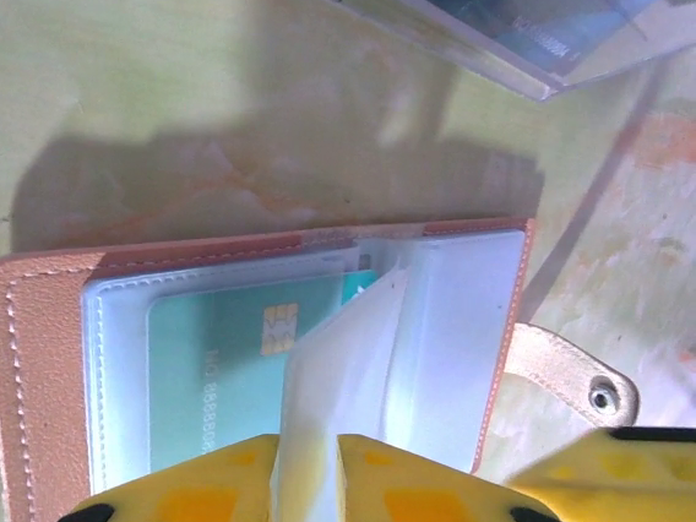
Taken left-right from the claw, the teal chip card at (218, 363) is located 1.8 centimeters left.
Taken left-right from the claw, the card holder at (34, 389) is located 4.8 centimeters left.
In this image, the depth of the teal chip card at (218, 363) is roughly 9.4 centimeters.
